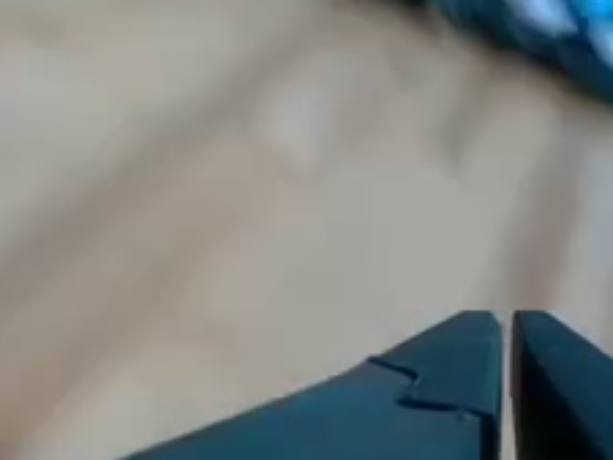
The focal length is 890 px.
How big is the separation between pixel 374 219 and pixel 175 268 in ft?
0.430

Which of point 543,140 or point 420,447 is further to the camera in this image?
point 543,140

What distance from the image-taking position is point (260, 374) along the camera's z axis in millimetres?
400

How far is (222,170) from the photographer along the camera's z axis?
0.495 m

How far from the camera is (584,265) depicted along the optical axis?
54.8 centimetres

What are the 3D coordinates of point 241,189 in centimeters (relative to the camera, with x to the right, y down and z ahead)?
(-3.3, -2.3, 48.9)

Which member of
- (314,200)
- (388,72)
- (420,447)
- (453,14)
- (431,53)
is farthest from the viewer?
(453,14)

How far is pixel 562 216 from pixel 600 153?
0.117 meters

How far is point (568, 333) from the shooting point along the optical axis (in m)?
0.094

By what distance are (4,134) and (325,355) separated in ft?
0.637

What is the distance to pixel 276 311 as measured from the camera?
43.0 centimetres

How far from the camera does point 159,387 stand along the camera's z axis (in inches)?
14.83

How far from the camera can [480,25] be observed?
2.499ft

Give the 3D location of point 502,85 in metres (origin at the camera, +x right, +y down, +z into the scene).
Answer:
(0.159, -0.117, 0.696)

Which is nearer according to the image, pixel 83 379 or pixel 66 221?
pixel 83 379

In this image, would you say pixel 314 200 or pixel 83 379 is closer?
pixel 83 379

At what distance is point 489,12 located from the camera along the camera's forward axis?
769 mm

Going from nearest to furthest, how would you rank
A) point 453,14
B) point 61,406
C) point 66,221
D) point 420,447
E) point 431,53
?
point 420,447 < point 61,406 < point 66,221 < point 431,53 < point 453,14

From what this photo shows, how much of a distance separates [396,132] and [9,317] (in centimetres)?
29.3

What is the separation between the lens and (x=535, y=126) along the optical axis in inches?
26.12

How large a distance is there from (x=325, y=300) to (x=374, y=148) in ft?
0.490

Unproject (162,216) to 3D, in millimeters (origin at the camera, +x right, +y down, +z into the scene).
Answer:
(-70, -7, 452)

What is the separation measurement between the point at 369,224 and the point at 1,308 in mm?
205
